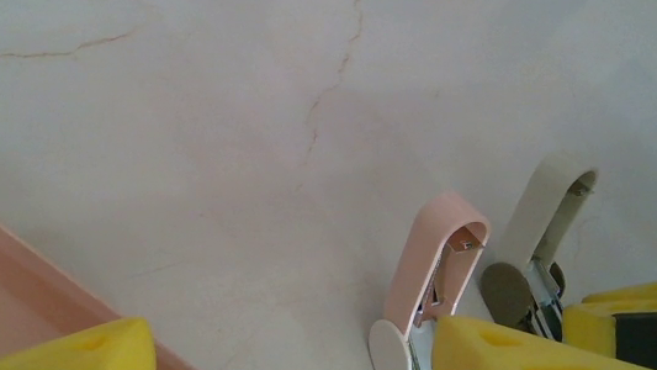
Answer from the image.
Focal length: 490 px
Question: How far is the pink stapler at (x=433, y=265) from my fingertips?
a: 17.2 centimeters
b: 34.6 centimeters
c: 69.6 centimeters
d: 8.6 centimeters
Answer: d: 8.6 centimeters

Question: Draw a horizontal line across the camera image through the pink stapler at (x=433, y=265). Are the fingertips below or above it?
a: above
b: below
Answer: b: below

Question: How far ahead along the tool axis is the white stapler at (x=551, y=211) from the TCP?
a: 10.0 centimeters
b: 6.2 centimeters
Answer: a: 10.0 centimeters

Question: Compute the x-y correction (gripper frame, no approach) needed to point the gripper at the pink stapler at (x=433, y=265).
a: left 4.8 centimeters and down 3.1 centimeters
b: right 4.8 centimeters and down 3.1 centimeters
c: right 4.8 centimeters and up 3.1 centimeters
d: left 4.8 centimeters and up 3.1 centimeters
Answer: b: right 4.8 centimeters and down 3.1 centimeters

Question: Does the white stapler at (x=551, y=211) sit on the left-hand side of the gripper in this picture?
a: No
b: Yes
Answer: a: No

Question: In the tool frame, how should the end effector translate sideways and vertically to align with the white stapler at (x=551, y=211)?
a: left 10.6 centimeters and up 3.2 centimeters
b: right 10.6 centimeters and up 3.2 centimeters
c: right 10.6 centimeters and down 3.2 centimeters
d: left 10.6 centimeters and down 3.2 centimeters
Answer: c: right 10.6 centimeters and down 3.2 centimeters

